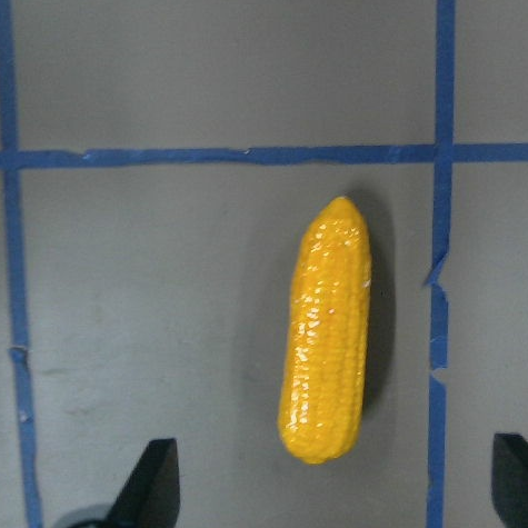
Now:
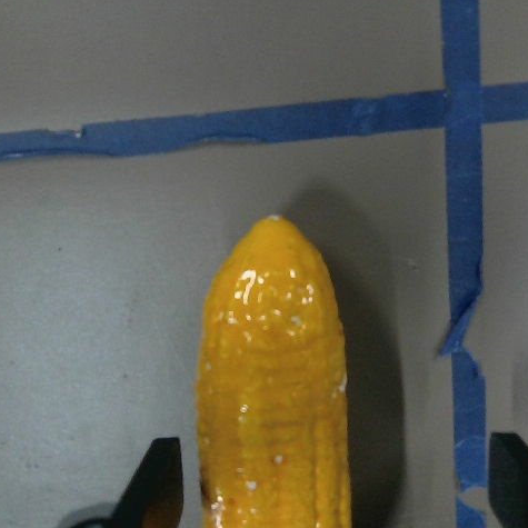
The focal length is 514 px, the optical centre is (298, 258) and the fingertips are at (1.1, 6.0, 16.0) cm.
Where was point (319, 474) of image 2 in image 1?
[350, 324]
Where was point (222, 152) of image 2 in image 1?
[320, 167]
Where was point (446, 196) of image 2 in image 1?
[432, 198]
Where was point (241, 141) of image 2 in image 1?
[331, 161]
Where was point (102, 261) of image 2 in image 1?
[249, 220]
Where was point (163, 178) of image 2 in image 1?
[287, 177]
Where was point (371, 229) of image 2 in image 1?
[390, 213]
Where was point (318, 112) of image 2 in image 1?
[370, 150]
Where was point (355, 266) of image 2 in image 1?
[378, 231]
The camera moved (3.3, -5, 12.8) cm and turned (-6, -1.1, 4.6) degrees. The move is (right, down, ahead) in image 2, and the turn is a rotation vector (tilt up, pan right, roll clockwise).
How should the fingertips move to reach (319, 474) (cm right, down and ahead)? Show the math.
In image 1: (350, 324)
Lens distortion: small
With the camera's turn undone = (350, 324) rotated by (6, 1.1, -4.6) degrees = (363, 265)
Shift in y = 265 − 474 = -209 px
Pixels from centre = 265 − 258 = 7 px
Depth = (focal length × move down − pixels from centre × move ahead) ÷ shift = (514 × (-5) − 7 × 12.8) ÷ (-209) = (-2570 − 89.6) ÷ (-209) = -2659.6 ÷ (-209) = 12.7 cm
Right of the camera = (x − centre x) × depth ÷ focal length = (319 − 298) × 12.7 ÷ 514 = 0.5 cm
Down from the camera = (y − centre y) × depth ÷ focal length = (474 − 258) × 12.7 ÷ 514 = 5.3 cm
Offset = (right, down, depth) − fingertips = (0.5, 5.3, 12.7) − (1.1, 6.0, 16.0) = (-0.6, -0.7, -3.3) cm
If I closed now, would that point be between the fingertips? maybe
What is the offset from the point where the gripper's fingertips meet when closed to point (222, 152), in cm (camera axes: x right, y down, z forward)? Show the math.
In image 1: (320, 167)
Lens distortion: small
With the camera's turn undone = (320, 167) rotated by (6, 1.1, -4.6) degrees = (321, 108)
Shift in x = 321 − 222 = 99 px
Pixels from centre = 321 − 298 = 23 px
Depth = (focal length × move right − pixels from centre × move ahead) ÷ shift = (514 × 3.3 − 23 × 12.8) ÷ 99 = (1696.2 − 294.4) ÷ 99 = 1401.8 ÷ 99 = 14.2 cm
Right of the camera = (x − centre x) × depth ÷ focal length = (222 − 298) × 14.2 ÷ 514 = -2.1 cm
Down from the camera = (y − centre y) × depth ÷ focal length = (152 − 258) × 14.2 ÷ 514 = -2.9 cm
Offset = (right, down, depth) − fingertips = (-2.1, -2.9, 14.2) − (1.1, 6.0, 16.0) = (-3.2, -8.9, -1.8) cm
If I closed now, would that point be between the fingertips? no
